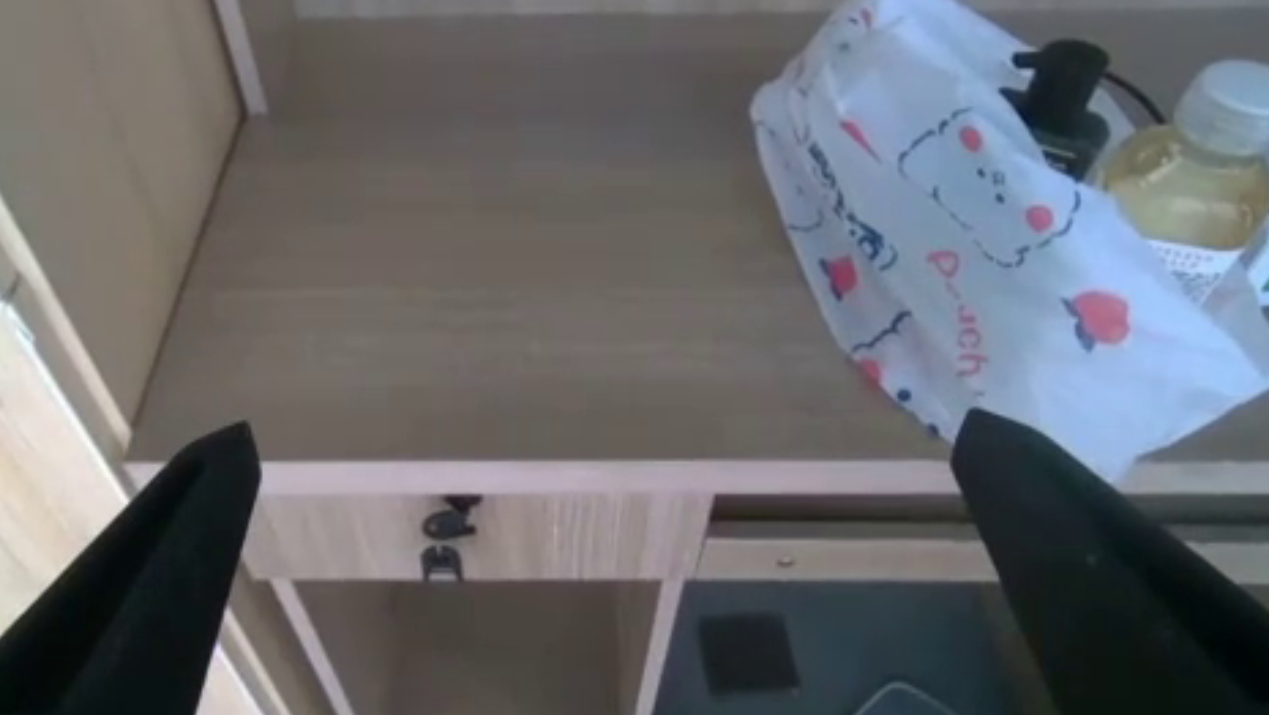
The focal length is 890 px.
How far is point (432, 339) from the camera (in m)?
0.502
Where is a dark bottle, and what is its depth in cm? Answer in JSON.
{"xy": [1068, 64], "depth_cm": 44.5}
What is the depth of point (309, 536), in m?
0.519
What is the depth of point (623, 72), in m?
0.669
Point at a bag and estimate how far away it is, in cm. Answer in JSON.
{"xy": [1005, 307], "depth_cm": 39.0}
